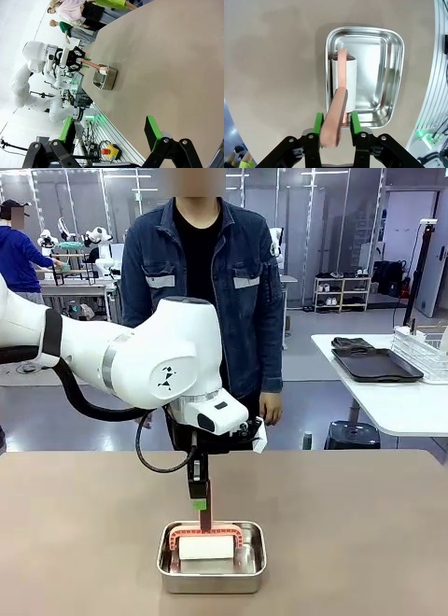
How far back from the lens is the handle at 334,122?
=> 120 mm
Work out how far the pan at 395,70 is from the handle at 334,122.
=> 155 mm
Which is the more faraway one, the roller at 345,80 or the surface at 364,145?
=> the roller at 345,80
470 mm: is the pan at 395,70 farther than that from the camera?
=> no
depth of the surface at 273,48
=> 242 mm
